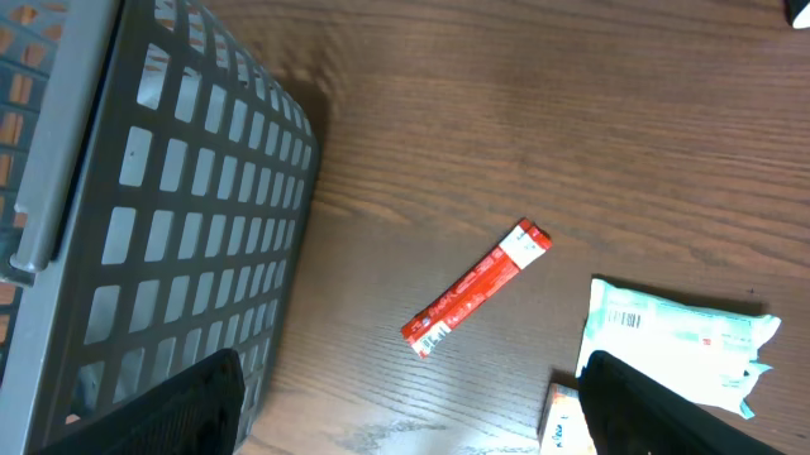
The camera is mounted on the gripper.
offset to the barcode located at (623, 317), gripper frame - right by 17.7 cm, down by 14.2 cm, forward by 19.8 cm
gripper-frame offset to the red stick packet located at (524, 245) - right by 10.4 cm, down by 10.3 cm, forward by 25.0 cm
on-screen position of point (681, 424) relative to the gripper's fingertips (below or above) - below
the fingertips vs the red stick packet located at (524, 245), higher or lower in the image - lower
